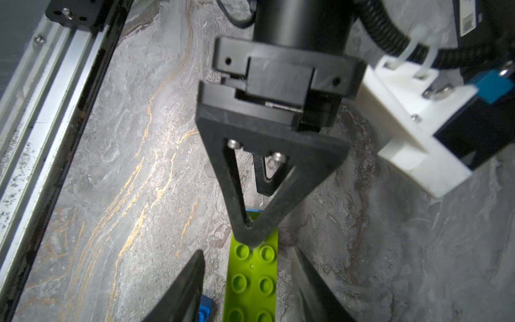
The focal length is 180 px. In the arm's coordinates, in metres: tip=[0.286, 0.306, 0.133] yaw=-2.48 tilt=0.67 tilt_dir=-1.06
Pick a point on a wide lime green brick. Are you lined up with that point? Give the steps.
Wide lime green brick: at (250, 284)
Where the gripper would land if lowered vertically: (246, 249)
Offset right in the image: about 0.002 m
Offset up in the image: about -0.018 m
Image right, in the arm's axes = (cos(yaw), sin(yaw)) = (cos(-2.48), sin(-2.48)) = (-0.789, -0.614)
Image up, in the arm's axes = (-sin(yaw), cos(yaw)) = (0.614, -0.789)
Move = offset right * image right + offset up * image up = 0.002 * (-0.789, -0.614) + (-0.018) * (0.614, -0.789) = (-0.013, 0.013) m
Goal = tip + move = (0.286, 0.306) + (-0.013, 0.013) = (0.273, 0.319) m
Distance to move = sqrt((-0.013)^2 + 0.013^2) = 0.018 m
Lined up (within 0.02 m)? 0.018 < 0.02, so yes
